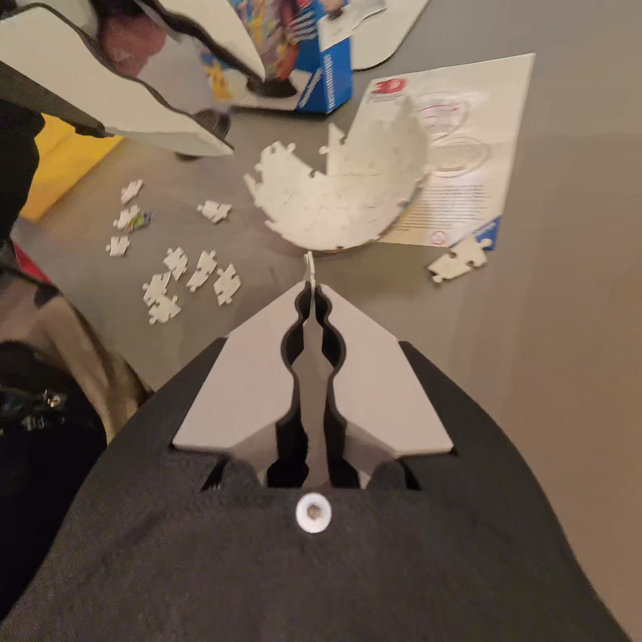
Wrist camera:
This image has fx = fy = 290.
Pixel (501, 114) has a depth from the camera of 24.7 centimetres.
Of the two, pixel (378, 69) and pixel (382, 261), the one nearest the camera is pixel (382, 261).
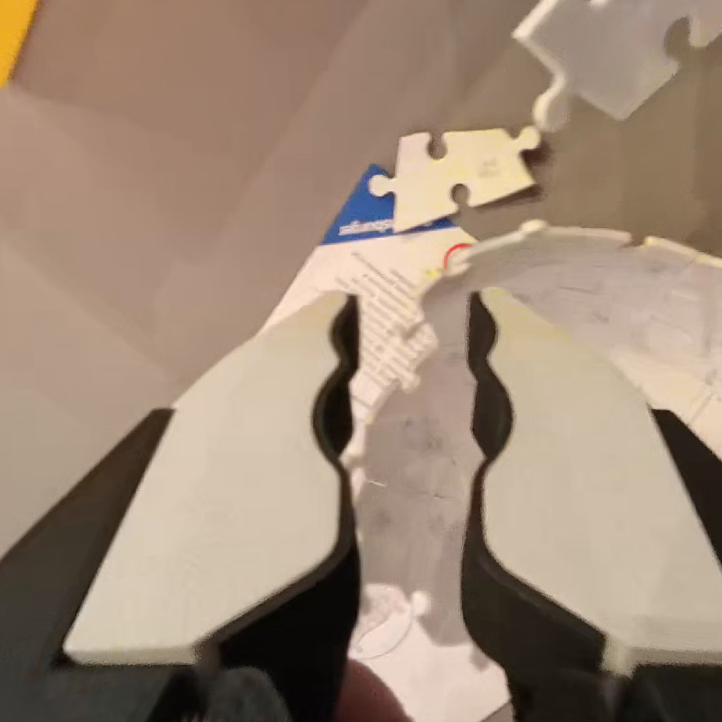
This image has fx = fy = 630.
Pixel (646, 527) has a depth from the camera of 7.2 centimetres.
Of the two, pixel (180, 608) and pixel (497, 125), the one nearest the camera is pixel (180, 608).
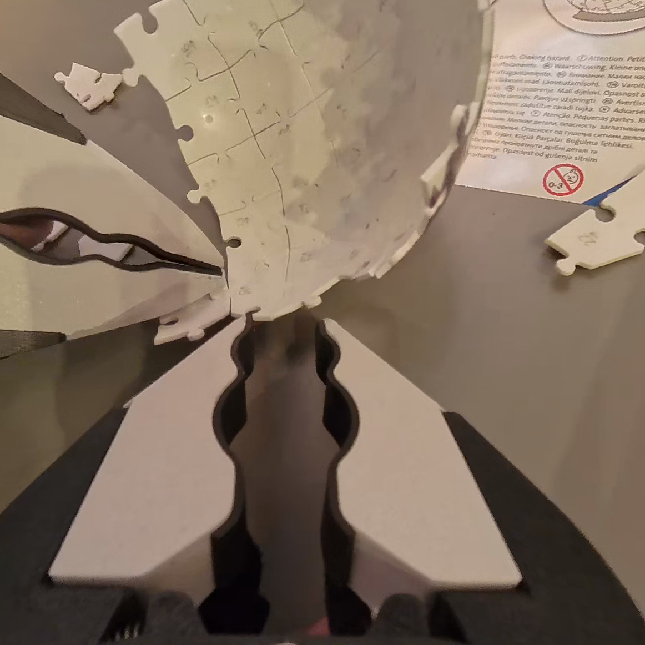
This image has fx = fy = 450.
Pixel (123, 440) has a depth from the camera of 8.1 centimetres.
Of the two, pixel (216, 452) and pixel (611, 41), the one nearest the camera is pixel (216, 452).
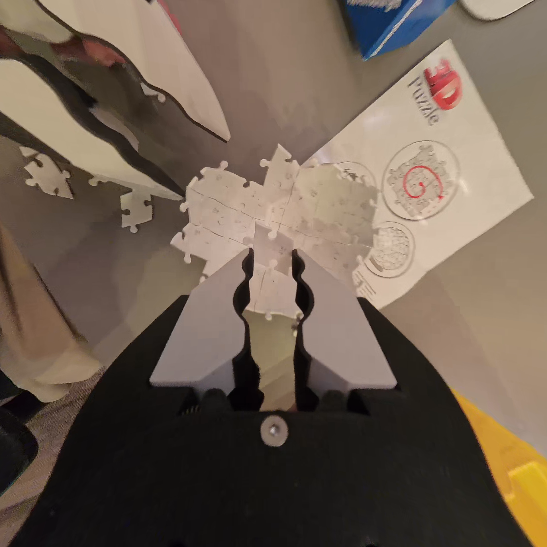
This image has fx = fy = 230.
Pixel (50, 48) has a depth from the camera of 17.5 centimetres.
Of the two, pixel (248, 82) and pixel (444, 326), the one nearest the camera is pixel (248, 82).
